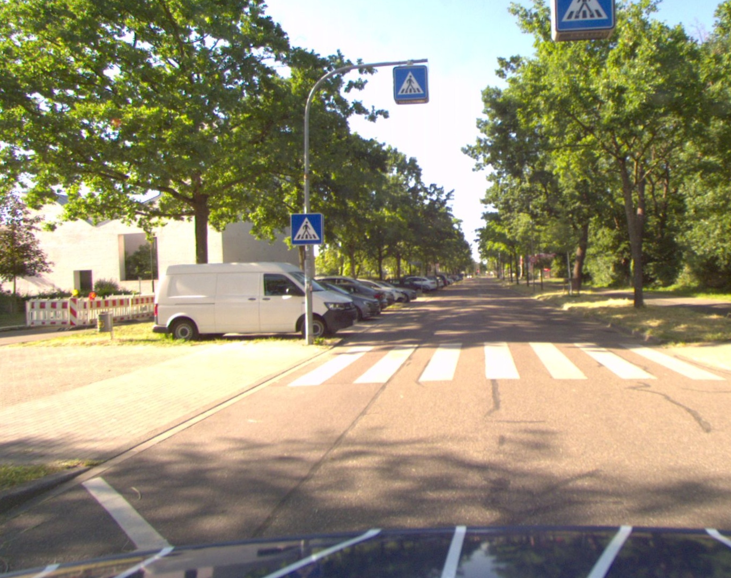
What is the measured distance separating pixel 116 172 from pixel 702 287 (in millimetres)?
27648

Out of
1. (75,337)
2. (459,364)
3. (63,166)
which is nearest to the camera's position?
(459,364)

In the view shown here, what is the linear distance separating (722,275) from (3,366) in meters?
30.1

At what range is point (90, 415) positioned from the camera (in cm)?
745

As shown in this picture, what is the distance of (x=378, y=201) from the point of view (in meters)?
49.8

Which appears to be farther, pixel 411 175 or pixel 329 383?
pixel 411 175

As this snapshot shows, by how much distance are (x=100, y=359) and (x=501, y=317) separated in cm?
1248

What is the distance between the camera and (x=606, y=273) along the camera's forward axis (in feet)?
136

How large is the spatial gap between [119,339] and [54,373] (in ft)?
16.5

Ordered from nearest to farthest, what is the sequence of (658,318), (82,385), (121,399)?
1. (121,399)
2. (82,385)
3. (658,318)

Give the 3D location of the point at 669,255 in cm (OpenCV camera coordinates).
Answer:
(2288, -247, 3276)

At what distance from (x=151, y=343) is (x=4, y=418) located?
693cm

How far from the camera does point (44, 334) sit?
20.2m

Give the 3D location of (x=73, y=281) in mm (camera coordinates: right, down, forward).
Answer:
(-26397, -784, 52647)

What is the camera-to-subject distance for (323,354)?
1170 centimetres

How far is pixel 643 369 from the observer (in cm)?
778

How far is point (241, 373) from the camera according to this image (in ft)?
32.2

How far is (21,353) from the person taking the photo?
1407 cm

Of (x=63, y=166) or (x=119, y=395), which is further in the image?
(x=63, y=166)

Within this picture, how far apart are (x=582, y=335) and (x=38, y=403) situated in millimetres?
11627

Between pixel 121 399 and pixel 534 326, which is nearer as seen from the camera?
pixel 121 399

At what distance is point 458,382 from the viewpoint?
7.44 m

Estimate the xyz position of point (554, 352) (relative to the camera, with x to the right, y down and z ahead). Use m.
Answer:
(4.08, 1.36, 9.81)
